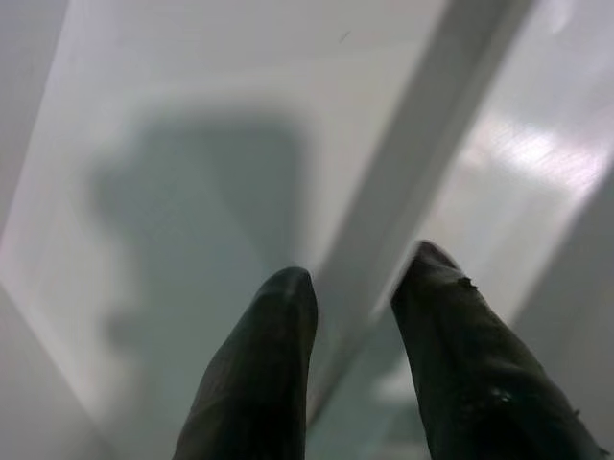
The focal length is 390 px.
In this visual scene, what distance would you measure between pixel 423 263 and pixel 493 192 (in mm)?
25

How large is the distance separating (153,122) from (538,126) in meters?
0.12

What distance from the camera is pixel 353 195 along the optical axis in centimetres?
10.9

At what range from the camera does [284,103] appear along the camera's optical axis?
11.5 centimetres

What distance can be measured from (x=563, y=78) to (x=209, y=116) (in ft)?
0.32

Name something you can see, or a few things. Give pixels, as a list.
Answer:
- white rim rib (413, 183)

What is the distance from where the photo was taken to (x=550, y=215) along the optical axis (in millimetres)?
90

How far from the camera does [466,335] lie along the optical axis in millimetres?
65

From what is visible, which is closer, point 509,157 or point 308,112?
point 509,157

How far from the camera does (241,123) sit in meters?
0.12

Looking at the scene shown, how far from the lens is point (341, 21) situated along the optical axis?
4.24 inches

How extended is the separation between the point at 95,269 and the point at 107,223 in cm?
2.3

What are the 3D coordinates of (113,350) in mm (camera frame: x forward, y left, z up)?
(175, 86, -53)

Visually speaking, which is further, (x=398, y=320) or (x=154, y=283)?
(x=154, y=283)

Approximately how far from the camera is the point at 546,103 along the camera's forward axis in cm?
8.6

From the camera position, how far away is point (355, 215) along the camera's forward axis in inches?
4.31

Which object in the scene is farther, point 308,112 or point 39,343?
point 39,343

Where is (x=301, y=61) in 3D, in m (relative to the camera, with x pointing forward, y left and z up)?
(0.111, 0.002, 0.048)
